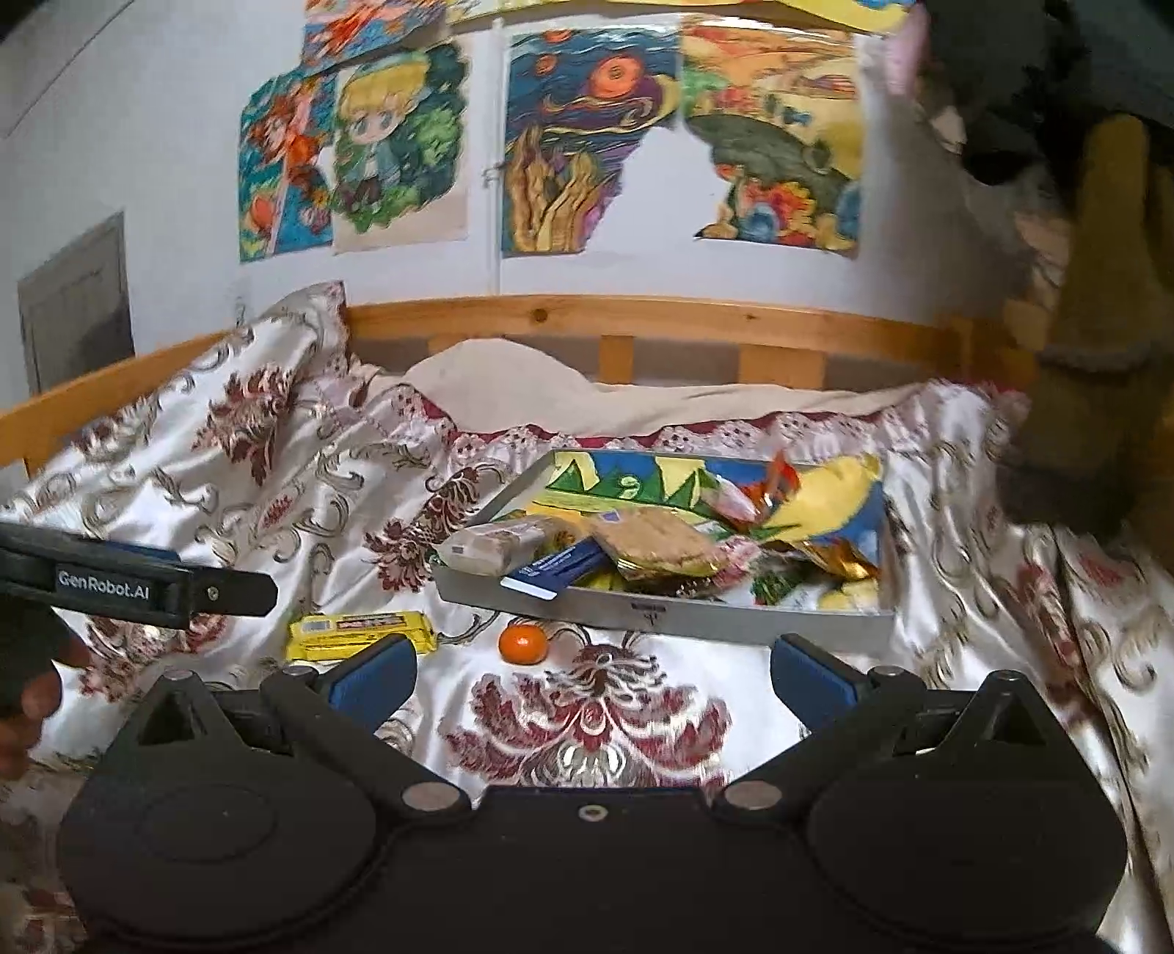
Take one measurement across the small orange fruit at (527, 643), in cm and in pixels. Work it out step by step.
Real size: about 3.5 cm
Edge pixels: (498, 643), (548, 643)
Apparent size = 548 - 498 = 50 px
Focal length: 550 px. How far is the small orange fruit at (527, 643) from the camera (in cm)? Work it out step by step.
Distance = focal length * real size / apparent size = 550 * 3.5 / 50 = 38.5 cm
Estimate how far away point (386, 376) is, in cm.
73.6
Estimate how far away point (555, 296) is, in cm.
71.6
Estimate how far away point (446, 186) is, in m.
0.725
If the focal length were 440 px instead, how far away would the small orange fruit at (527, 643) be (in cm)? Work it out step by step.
Distance = focal length * real size / apparent size = 440 * 3.5 / 50 = 30.8 cm
